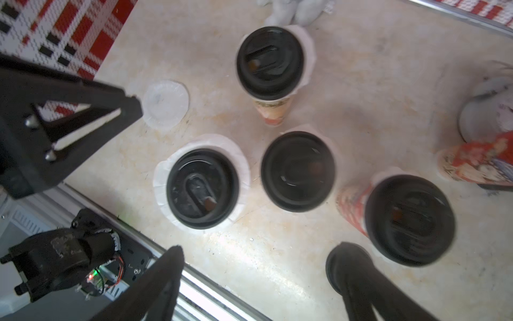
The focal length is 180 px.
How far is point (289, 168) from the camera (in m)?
0.205
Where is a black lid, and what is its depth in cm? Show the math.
Pixel: (269, 56)
Edge pixels: (236, 63), (303, 63)
Span in pixels = 303 - 236 = 67 px
True span ~ 8.3 cm
Distance from the camera = focal length * true span / span in pixels = 180 * 8.3 / 67 = 22.3 cm
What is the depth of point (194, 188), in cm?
21.2
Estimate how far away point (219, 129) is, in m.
0.412
